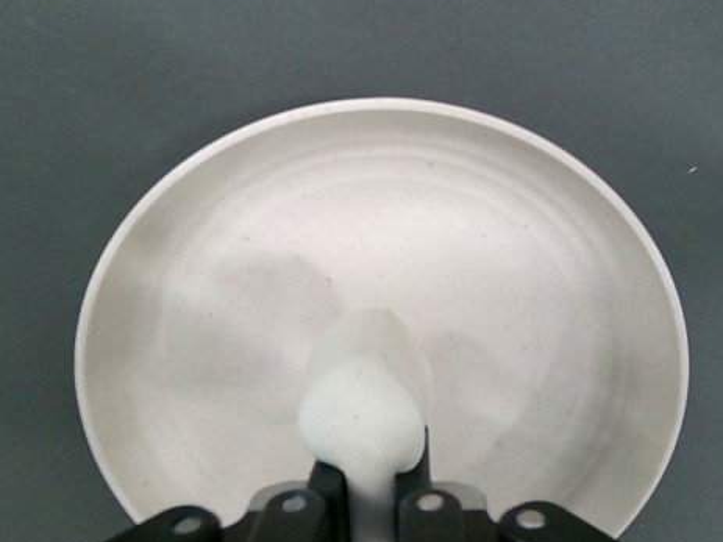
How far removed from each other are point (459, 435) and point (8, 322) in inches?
6.73

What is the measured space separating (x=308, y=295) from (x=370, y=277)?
0.074 ft

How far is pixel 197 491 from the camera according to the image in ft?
0.740

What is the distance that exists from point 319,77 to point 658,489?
21.1 centimetres

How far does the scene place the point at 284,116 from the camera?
0.574ft

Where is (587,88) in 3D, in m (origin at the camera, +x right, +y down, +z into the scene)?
(0.074, -0.059, 0.189)

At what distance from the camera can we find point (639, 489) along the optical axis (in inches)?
8.05

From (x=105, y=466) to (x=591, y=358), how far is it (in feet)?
0.558

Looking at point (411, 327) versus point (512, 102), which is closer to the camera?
point (512, 102)

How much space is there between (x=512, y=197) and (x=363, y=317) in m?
0.063

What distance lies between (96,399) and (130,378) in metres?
0.012

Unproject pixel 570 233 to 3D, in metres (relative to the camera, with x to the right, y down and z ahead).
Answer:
(0.069, -0.012, 0.194)

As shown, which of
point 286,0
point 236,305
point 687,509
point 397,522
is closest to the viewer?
point 397,522

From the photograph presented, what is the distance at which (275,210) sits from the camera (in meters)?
0.200

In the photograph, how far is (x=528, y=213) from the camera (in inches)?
7.70

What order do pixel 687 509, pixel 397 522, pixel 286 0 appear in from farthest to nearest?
pixel 687 509, pixel 286 0, pixel 397 522

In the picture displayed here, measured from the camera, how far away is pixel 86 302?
193 millimetres

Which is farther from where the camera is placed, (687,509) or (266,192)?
(687,509)

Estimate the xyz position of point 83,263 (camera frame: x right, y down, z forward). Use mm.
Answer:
(-97, -3, 222)

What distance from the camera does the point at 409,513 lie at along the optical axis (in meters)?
0.117

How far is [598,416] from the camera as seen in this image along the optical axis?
21.6cm

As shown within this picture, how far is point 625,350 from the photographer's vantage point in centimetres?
20.4

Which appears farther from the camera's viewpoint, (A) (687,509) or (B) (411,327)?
(A) (687,509)
